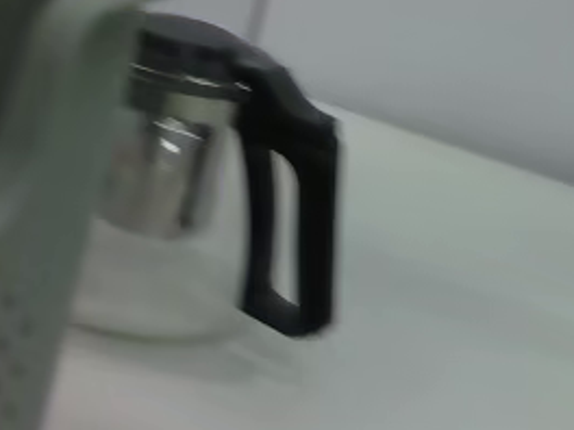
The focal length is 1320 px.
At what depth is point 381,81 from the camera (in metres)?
0.94

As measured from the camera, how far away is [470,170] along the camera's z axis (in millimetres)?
866

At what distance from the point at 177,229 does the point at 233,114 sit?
0.194 ft

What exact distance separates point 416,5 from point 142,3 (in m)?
0.68

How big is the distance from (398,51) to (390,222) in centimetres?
23.0

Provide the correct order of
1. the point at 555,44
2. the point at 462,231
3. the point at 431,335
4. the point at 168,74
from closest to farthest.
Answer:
the point at 168,74
the point at 431,335
the point at 462,231
the point at 555,44

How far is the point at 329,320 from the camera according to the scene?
1.733 feet

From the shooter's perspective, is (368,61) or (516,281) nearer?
(516,281)

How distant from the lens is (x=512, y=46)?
90.3 cm

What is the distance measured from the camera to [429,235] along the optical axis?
732 mm

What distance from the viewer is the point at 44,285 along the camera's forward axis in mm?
280

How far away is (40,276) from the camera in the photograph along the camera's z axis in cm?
27.6

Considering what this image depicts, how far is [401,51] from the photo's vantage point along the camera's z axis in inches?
36.70

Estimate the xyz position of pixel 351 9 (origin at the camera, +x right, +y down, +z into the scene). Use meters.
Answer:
(0.045, -0.146, 0.937)

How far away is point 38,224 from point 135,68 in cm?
24.6

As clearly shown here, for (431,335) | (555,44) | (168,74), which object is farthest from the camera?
(555,44)

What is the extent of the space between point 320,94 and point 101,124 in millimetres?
695

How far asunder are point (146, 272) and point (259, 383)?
67mm

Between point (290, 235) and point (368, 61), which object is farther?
point (368, 61)

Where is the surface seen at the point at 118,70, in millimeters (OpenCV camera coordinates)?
(-34, -30, 275)

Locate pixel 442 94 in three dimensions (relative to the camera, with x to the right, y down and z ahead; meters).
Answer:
(0.110, -0.086, 0.930)

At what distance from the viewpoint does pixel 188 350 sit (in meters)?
0.54

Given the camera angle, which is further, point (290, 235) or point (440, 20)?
point (440, 20)
